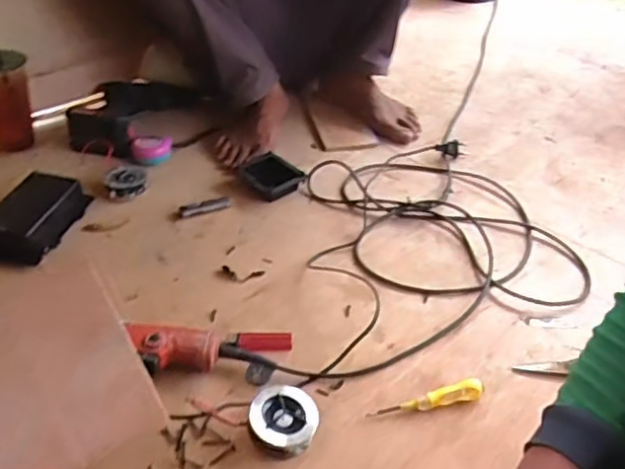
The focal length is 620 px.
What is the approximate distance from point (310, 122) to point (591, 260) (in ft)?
1.784

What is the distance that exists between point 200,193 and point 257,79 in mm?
222

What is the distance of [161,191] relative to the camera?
0.994 meters

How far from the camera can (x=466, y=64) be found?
4.632 ft

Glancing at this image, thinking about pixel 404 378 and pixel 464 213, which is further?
pixel 464 213

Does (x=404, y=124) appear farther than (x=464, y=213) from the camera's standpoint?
Yes

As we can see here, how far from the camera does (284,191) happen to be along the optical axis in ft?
3.295

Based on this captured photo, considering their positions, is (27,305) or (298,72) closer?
(27,305)

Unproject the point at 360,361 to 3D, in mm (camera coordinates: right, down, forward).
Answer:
(58, 153, 741)

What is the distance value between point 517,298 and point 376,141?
1.455 feet

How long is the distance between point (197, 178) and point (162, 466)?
522mm

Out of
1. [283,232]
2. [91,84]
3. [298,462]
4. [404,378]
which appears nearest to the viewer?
[298,462]

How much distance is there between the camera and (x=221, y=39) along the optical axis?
101.6 cm

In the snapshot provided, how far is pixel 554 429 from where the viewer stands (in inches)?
14.46

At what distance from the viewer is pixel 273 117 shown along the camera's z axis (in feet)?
3.646

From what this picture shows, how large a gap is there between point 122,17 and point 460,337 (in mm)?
797

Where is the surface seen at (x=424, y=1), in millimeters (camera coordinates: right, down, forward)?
(305, -636, 1681)

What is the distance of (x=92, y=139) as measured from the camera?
40.25 inches

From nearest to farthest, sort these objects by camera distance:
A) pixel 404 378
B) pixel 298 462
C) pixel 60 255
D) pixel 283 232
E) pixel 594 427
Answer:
pixel 594 427
pixel 298 462
pixel 404 378
pixel 60 255
pixel 283 232

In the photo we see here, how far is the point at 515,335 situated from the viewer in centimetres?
78.0

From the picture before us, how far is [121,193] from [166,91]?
312mm

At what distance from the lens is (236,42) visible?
1.026m

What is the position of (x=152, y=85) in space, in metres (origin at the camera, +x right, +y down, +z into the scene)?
(-0.308, -0.287, 1.196)
